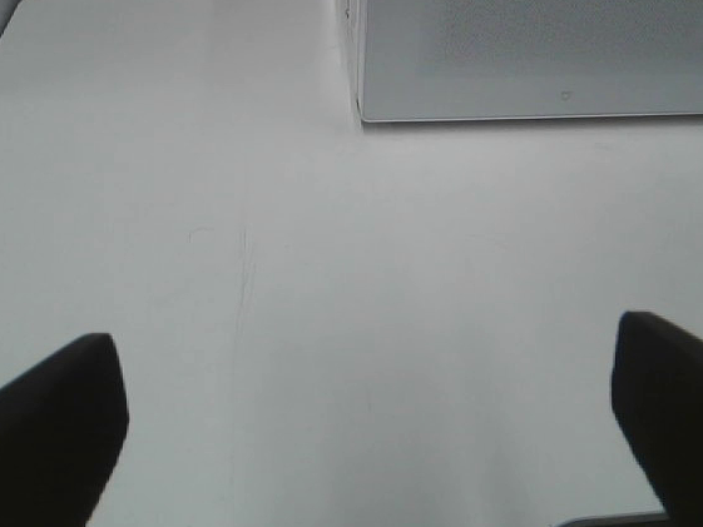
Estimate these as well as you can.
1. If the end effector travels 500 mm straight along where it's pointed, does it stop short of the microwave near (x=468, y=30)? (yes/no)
no
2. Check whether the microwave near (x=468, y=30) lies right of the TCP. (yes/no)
yes
